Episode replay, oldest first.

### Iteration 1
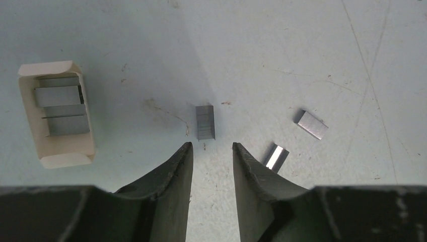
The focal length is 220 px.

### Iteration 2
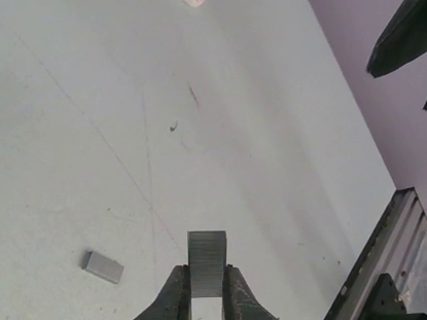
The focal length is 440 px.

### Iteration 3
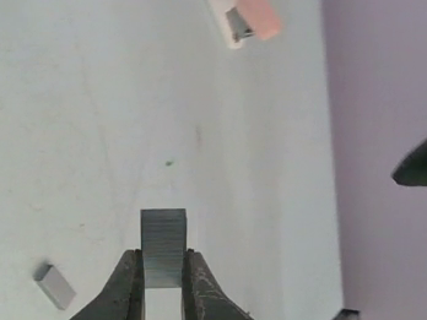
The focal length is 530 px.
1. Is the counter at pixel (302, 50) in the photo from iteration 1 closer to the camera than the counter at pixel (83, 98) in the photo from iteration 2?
yes
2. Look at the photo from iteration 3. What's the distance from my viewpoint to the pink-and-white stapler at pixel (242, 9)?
0.440 meters
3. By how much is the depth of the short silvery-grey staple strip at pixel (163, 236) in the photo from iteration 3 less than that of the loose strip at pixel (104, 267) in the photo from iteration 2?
0.155 meters
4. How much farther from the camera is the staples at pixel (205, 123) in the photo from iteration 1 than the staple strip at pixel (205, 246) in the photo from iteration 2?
0.023 meters
